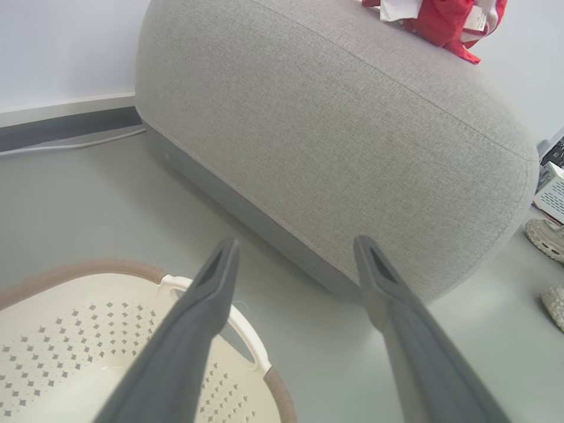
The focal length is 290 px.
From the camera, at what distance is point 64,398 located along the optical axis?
28.5 centimetres

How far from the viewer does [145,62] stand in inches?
17.26

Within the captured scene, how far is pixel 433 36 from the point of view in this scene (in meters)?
0.38

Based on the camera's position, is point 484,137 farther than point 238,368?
Yes

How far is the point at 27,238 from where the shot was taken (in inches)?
15.93

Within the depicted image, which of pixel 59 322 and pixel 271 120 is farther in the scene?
pixel 271 120

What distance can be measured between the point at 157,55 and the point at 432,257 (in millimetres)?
452

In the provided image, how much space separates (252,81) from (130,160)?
14.55 inches

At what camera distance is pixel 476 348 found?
0.51 m

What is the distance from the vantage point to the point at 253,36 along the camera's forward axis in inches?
13.41

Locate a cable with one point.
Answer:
[33, 149]

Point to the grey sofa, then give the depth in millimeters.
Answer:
(337, 129), 314 millimeters

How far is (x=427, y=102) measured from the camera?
0.28 m

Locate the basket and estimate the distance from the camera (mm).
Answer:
(43, 279), 225 mm

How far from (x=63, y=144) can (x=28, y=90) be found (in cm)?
10.2

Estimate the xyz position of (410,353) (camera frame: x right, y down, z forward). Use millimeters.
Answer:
(28, 31, 59)

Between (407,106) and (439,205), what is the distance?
10.5 cm

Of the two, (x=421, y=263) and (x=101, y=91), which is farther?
(x=101, y=91)

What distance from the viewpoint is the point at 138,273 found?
252 millimetres

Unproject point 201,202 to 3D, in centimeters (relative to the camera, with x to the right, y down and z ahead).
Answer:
(-15.5, -1.7, 57.2)
